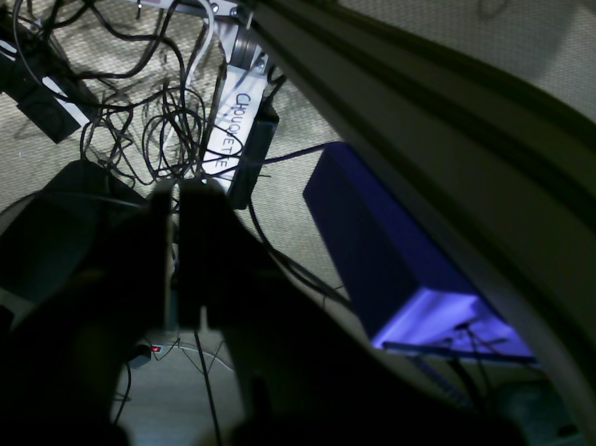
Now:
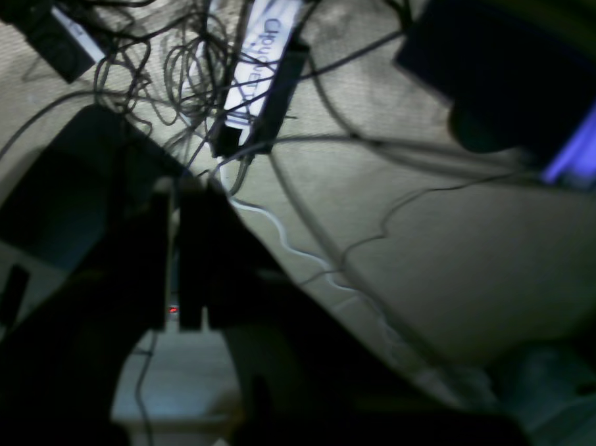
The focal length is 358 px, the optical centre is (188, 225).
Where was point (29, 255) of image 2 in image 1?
[13, 295]
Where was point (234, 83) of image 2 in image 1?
[210, 145]
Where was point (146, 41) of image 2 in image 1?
[128, 109]
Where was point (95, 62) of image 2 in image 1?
[80, 125]
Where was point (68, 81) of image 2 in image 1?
[56, 140]
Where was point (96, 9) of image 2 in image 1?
[82, 81]
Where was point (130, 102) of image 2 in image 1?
[114, 159]
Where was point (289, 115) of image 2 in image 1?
[264, 173]
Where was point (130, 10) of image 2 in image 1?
[114, 81]
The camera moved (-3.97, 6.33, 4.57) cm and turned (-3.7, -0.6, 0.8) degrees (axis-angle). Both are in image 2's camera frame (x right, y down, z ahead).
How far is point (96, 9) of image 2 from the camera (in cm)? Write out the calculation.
In image 1: (82, 81)
Lens distortion: small
With the camera's turn undone = (82, 81) rotated by (3.7, 0.6, -0.8) degrees = (81, 55)
Shift in y = 55 - 9 = 46 px
Pixels from centre = 55 - 225 = -170 px
Depth = (focal length * move down - pixels from centre * move ahead) / shift = (358 * 6.33 - (-170) * 4.57) / 46 = (2266.14 - (-776.9)) / 46 = 3043.04 / 46 = 66.2 cm
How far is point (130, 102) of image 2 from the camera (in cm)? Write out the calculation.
In image 1: (114, 159)
Lens distortion: small
With the camera's turn undone = (114, 159) rotated by (3.7, 0.6, -0.8) degrees = (116, 136)
Shift in y = 136 - 102 = 34 px
Pixels from centre = 136 - 225 = -89 px
Depth = (focal length * move down - pixels from centre * move ahead) / shift = (358 * 6.33 - (-89) * 4.57) / 34 = (2266.14 - (-406.73)) / 34 = 2672.87 / 34 = 78.6 cm
